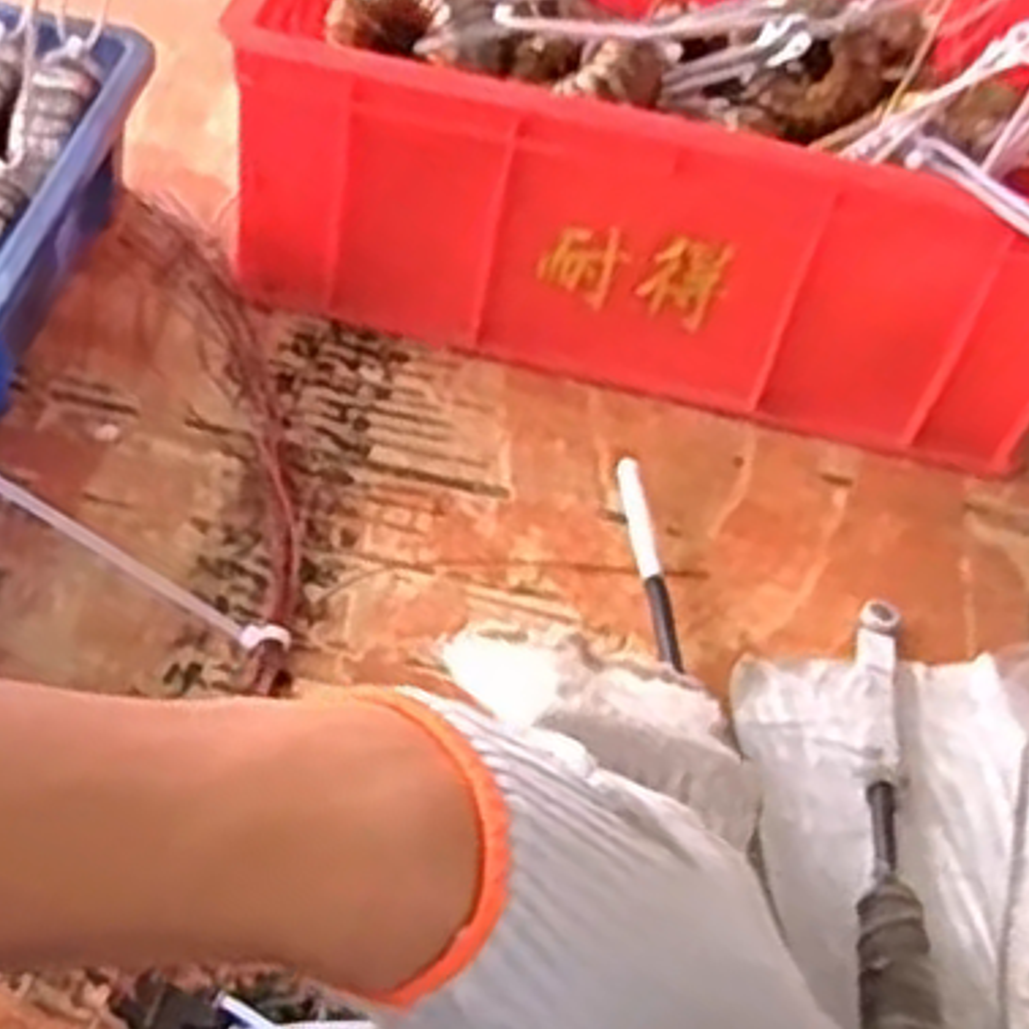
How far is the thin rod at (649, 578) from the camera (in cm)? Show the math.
Opposite edges: (622, 458), (675, 673)
Actual size ≈ 9.6 cm
Size in the image = sqrt((675 - 622)^2 + (673 - 458)^2) = 221 px
Focal length ≈ 1620 px
Distance = focal length * actual size / size in the image = 1620 * 9.6 / 221 = 70.4 cm
